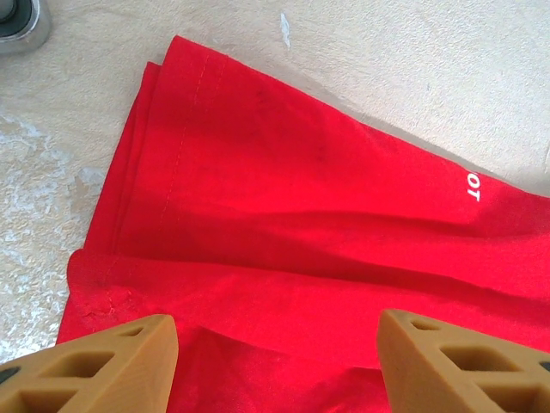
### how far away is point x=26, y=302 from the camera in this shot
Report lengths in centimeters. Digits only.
13.2

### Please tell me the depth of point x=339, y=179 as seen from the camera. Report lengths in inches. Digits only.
5.6

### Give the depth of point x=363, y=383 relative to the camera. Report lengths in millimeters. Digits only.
158

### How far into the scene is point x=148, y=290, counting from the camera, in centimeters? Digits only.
12.3

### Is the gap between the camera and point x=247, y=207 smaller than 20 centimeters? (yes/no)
yes

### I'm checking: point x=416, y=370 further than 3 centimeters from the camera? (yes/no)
yes

